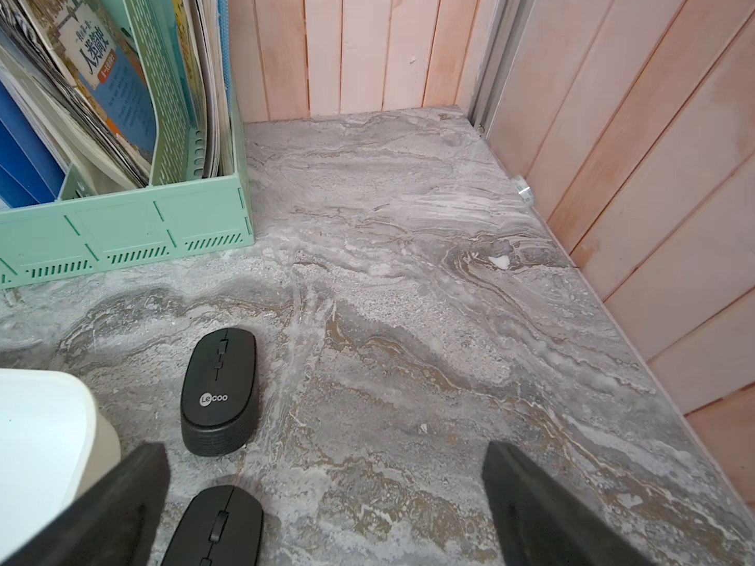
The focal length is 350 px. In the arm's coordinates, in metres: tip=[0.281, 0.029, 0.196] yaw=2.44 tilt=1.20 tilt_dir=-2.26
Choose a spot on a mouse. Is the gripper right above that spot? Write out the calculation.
Mouse: pixel (218, 533)
Going straight down, the gripper lands at: (342, 546)
Offset right in the picture: about -0.079 m
Offset up in the picture: about 0.004 m
Picture right, in the arm's axes = (cos(yaw), sin(yaw)) = (cos(2.44), sin(2.44)) = (-0.764, 0.645)
Picture up, in the arm's axes = (-sin(yaw), cos(yaw)) = (-0.645, -0.764)
Move = offset right * picture right + offset up * picture up = -0.079 * (-0.764, 0.645) + 0.004 * (-0.645, -0.764) = (0.058, -0.054) m
Target = tip + move = (0.281, 0.029) + (0.058, -0.054) = (0.339, -0.025) m
Length of the move = sqrt(0.058^2 + (-0.054)^2) = 0.079 m
Lined up (within 0.02 m)? 0.079 >= 0.02, so no
